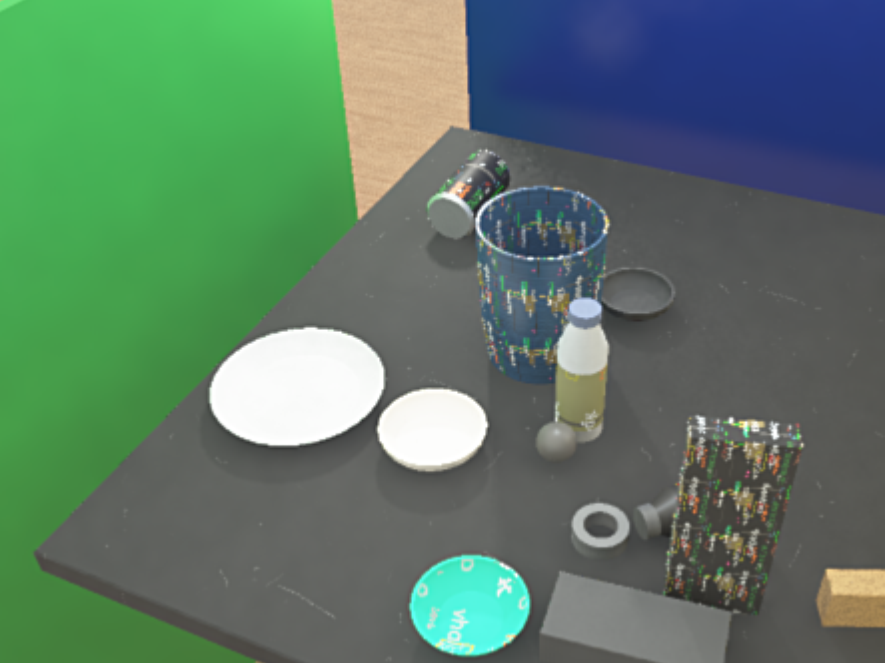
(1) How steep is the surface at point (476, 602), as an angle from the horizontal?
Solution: 1 degree.
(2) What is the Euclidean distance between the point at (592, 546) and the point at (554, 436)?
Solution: 12.4 cm.
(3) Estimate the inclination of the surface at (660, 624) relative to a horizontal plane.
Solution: 0 degrees.
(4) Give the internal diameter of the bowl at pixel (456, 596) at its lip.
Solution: 9.5 cm.
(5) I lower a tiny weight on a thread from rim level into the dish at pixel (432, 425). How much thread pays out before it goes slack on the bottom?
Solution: 2.1 cm.
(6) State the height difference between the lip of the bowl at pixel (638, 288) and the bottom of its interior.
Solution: 2.0 cm.
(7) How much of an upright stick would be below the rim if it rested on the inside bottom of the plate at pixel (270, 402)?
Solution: 1.6 cm.
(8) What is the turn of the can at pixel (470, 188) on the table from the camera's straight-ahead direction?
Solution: 28 degrees.
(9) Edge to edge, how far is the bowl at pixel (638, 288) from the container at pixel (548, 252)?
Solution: 2.9 cm.
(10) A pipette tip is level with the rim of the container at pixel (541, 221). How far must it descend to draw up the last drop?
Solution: 16.7 cm.
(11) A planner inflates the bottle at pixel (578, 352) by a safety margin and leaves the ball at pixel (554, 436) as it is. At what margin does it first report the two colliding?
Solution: 0.6 cm.
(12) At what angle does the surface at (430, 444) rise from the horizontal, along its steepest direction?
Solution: 0 degrees.
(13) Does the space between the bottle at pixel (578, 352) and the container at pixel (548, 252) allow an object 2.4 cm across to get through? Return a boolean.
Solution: True
